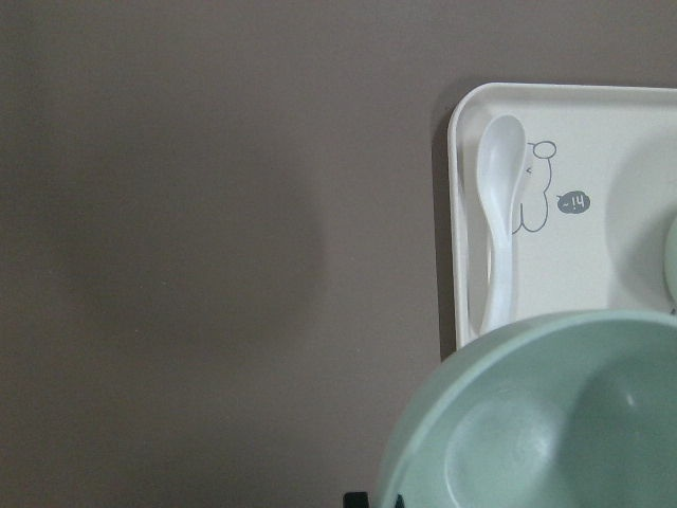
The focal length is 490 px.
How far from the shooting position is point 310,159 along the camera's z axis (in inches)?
11.72

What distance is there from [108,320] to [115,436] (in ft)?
0.215

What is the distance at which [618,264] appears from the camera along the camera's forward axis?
1.208 ft

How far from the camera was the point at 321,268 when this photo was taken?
0.994 feet

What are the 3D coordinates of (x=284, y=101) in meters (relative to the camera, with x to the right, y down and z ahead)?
(-0.033, -0.092, 0.291)

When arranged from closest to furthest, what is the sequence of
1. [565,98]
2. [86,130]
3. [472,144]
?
[86,130] → [472,144] → [565,98]

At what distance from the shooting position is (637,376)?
18.3 centimetres

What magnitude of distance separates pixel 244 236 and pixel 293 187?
4.1 cm

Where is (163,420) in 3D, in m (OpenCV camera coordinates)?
(-0.100, 0.093, 0.281)

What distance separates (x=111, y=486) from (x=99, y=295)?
0.353 ft

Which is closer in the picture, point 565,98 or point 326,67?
point 326,67

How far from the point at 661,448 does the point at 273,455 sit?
205 mm

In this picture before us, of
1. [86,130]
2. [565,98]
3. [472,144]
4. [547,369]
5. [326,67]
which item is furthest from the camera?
[565,98]

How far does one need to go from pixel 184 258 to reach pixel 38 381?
9.9 centimetres

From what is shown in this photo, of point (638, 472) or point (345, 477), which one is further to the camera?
point (345, 477)

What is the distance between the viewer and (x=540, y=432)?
0.192 metres

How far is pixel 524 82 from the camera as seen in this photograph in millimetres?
338

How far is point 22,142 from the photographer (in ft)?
0.832

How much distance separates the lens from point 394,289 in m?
0.317

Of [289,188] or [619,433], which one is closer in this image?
[619,433]

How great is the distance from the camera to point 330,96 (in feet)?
0.982

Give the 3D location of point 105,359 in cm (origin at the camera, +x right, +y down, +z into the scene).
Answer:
(-12.8, 5.6, 27.0)

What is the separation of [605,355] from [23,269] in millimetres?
276
